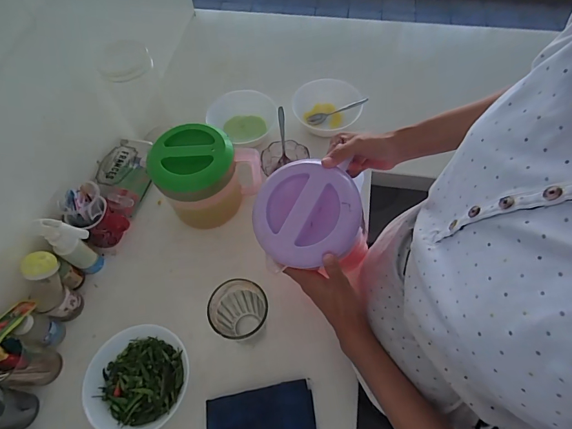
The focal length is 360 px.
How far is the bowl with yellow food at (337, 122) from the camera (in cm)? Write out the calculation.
Endpoints: (291, 105), (363, 105)
True span ≈ 15.6 cm
Apparent span = 363 - 291 = 72 px
Depth = focal length * true span / apparent span = 360 * 15.6 / 72 = 78.0 cm
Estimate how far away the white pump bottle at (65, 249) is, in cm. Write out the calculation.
Endpoints: (37, 220), (104, 264)
True span ≈ 12.9 cm
Apparent span = sqrt((104 - 37)^2 + (264 - 220)^2) = 80 px
Depth = focal length * true span / apparent span = 360 * 12.9 / 80 = 58.0 cm
